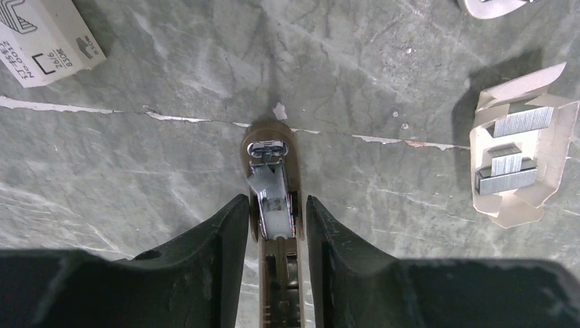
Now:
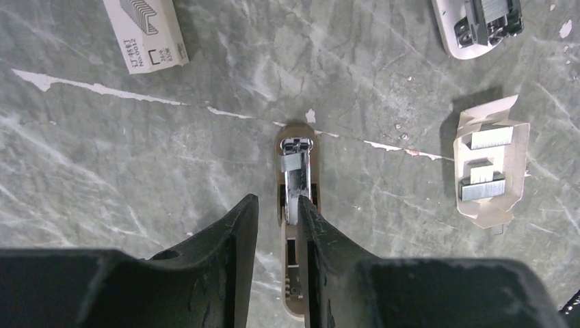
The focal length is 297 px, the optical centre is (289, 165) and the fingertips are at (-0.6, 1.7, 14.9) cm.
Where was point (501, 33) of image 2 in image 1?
out of view
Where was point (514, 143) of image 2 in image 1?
[554, 125]
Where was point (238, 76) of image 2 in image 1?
[176, 70]
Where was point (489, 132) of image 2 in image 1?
[519, 115]
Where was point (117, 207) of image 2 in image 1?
[78, 227]
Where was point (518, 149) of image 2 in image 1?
[559, 133]
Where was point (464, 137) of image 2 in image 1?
[485, 124]
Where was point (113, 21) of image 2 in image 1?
out of view
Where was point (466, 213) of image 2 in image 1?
[485, 211]
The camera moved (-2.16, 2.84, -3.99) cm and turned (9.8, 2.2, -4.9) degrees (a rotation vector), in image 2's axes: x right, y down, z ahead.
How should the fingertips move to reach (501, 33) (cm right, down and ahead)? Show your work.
Same point in image 1: out of view, so can't triangulate
Depth ≈ 13.0 cm
Right of the camera ≈ 9.4 cm
Down from the camera ≈ -5.9 cm
Offset = (right, down, depth) - fingertips = (9.4, -5.9, 13.0) - (-0.6, 1.7, 14.9) = (10.0, -7.6, -1.9) cm
Between the fingers? no
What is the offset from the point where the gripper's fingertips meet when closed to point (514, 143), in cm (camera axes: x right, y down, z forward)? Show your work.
Same point in image 1: (554, 125)
Lens distortion: small
Corrected for the turn = (554, 125) rotated by (-9.8, -2.2, 4.9) degrees = (534, 198)
Shift in y = 198 - 143 = 55 px
Pixels from centre = 198 - 165 = 33 px
Depth = (focal length · move down - pixels from centre · move ahead) / shift = (297 · 2.84 - 33 · (-3.99)) / 55 = (843.48 - (-131.67)) / 55 = 975.15 / 55 = 17.7 cm
Right of the camera ≈ 13.7 cm
Down from the camera ≈ -1.4 cm
Offset = (right, down, depth) - fingertips = (13.7, -1.4, 17.7) - (-0.6, 1.7, 14.9) = (14.3, -3.1, 2.8) cm
Between the fingers? no
